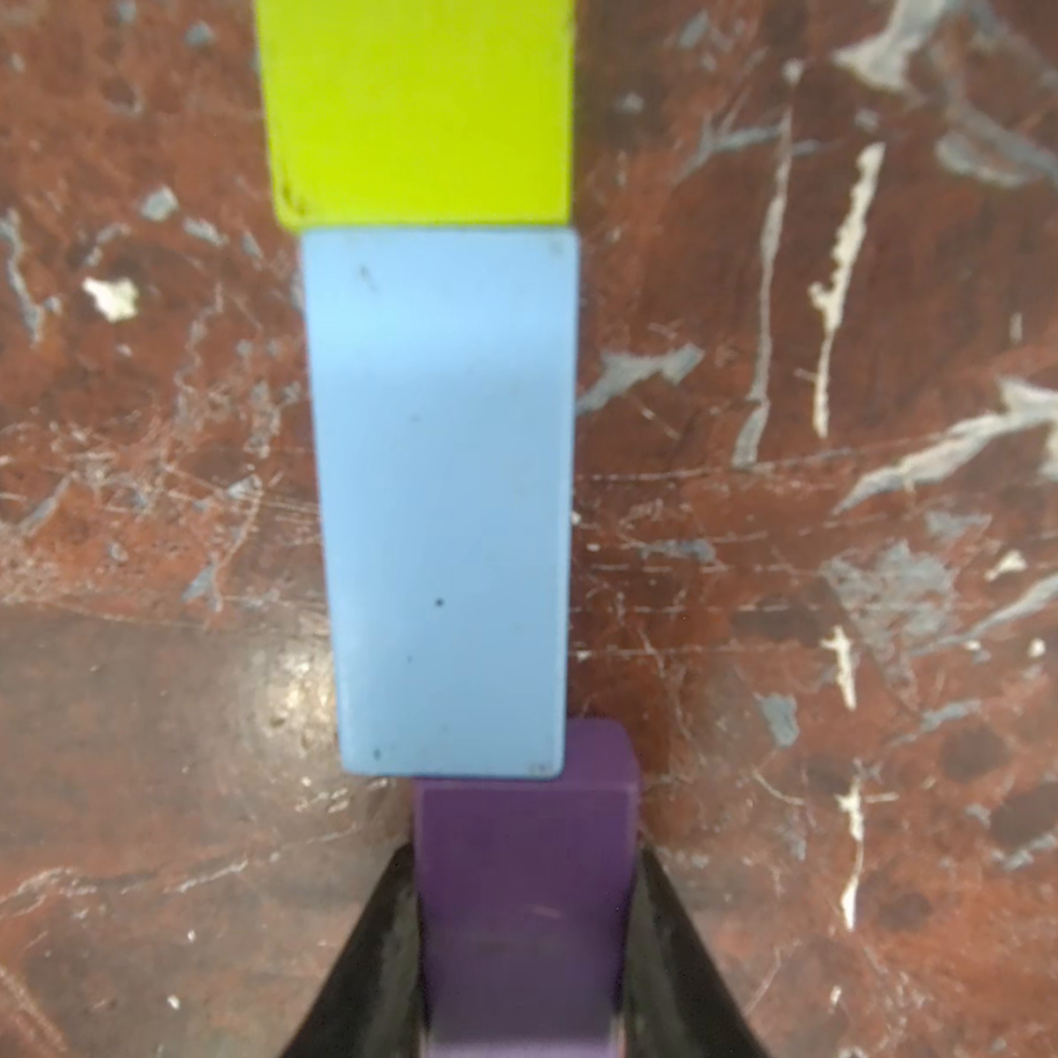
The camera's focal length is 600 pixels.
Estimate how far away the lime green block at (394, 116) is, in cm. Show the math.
Physical span ≈ 3.0 cm
Opposite edges: (265, 116), (572, 116)
Span in pixels = 572 − 265 = 307 px
Depth = focal length × physical span / span in pixels = 600 × 3.0 / 307 = 5.9 cm
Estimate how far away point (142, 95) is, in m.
0.070
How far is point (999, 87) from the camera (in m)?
0.068
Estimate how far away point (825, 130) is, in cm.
7.0
